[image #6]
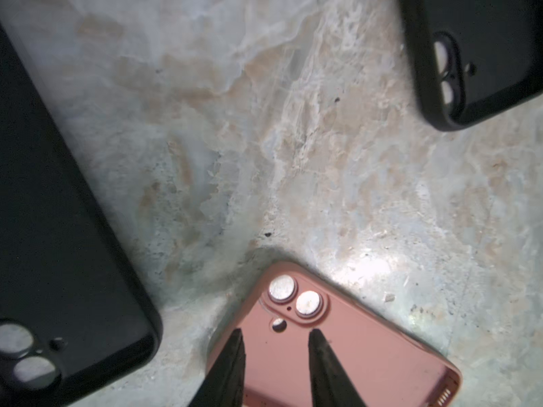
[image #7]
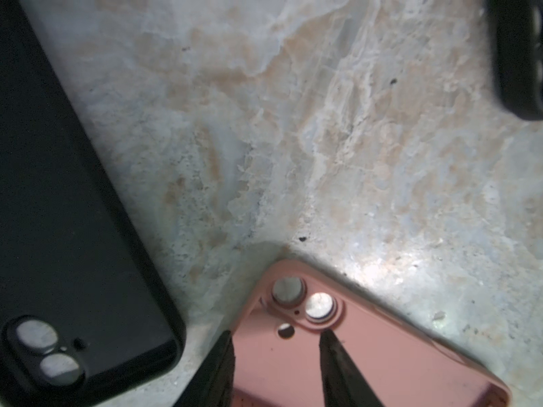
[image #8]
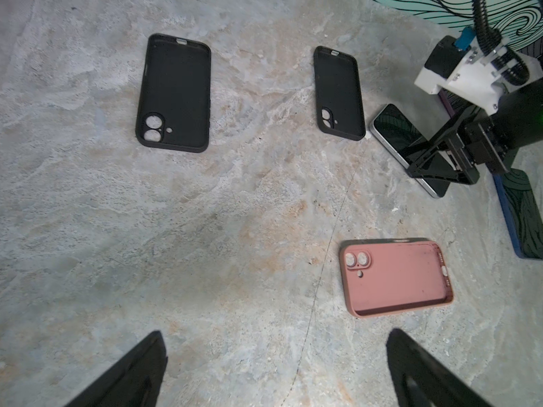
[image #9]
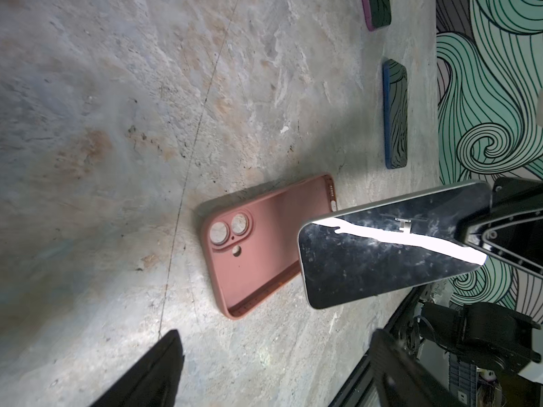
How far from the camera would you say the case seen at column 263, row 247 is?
~18.6 cm

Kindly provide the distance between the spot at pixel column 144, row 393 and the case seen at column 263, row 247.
~12.5 cm

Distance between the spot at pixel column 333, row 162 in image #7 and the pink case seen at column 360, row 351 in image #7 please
~8.8 cm

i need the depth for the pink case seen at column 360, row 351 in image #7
~11.0 cm

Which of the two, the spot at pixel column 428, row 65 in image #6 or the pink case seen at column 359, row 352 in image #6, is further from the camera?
the pink case seen at column 359, row 352 in image #6

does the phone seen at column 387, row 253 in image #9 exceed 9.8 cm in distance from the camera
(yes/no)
yes

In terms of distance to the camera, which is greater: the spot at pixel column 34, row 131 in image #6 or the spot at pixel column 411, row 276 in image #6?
the spot at pixel column 411, row 276 in image #6

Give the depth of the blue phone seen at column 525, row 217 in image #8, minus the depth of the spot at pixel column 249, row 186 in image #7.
26.9 cm

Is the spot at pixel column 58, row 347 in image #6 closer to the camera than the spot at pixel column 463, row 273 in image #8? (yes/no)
yes

